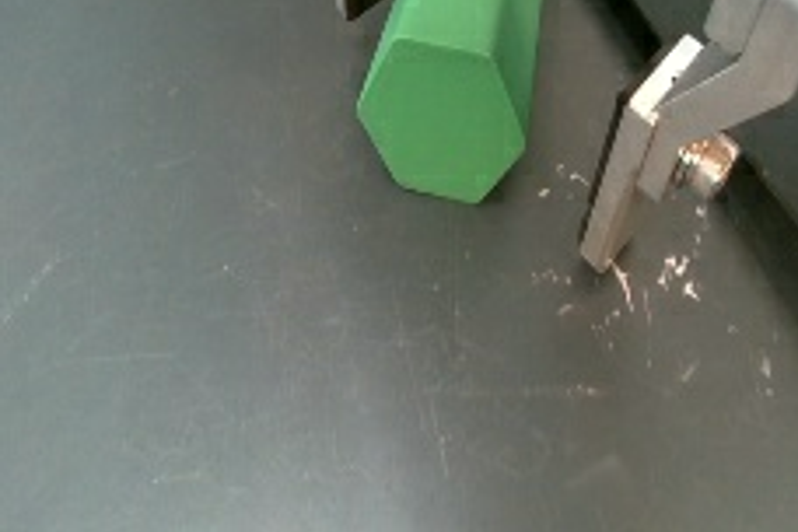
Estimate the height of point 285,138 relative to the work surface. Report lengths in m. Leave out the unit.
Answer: 0.000
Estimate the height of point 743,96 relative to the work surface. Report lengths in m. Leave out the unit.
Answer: 0.049
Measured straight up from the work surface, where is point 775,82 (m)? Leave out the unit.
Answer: 0.052
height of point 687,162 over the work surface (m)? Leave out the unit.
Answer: 0.035
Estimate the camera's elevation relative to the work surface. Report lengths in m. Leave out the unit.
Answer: 0.107
